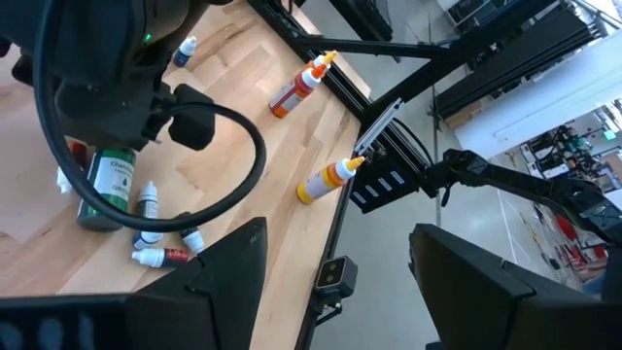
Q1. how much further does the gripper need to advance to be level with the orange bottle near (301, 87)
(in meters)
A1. Roughly 0.400 m

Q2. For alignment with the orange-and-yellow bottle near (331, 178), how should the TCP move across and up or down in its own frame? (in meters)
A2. Right: 0.014 m, down: 0.094 m

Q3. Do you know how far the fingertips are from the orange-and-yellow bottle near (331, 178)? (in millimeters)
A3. Roughly 331 mm

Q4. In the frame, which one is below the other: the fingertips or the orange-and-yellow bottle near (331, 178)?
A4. The fingertips

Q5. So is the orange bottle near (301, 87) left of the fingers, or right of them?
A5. Left

